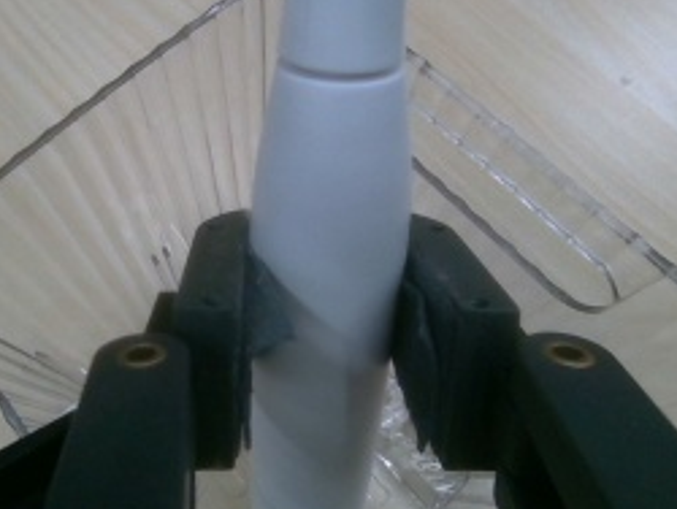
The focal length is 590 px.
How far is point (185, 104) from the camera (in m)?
0.234
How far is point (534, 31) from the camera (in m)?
0.259
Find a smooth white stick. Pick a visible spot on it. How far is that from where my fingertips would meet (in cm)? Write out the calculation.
Where the fingertips would meet: at (310, 264), depth ~ 11.2 cm
Smooth white stick: at (331, 185), depth ~ 8.3 cm
Forward = object depth - fingertip depth = 8.3 - 11.2 = -2.9 cm
Right of the fingertips ~ 0.1 cm
Down from the fingertips ~ -1.3 cm
Distance = sqrt(forward**2 + right**2 + down**2) = sqrt((-2.9)**2 + 0.1**2 + (-1.3)**2) = 3.2 cm
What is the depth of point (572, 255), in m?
0.213
